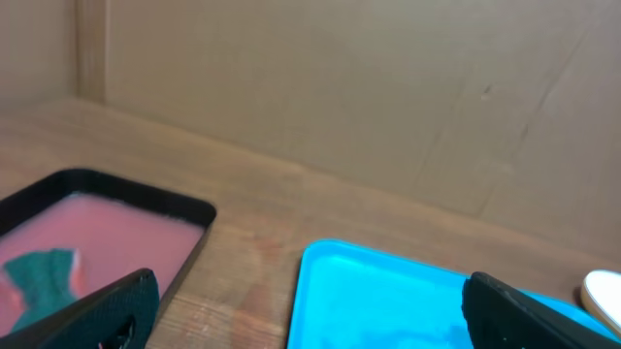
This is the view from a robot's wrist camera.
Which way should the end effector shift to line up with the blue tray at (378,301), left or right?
right
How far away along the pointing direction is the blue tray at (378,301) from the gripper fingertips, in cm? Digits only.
19.1
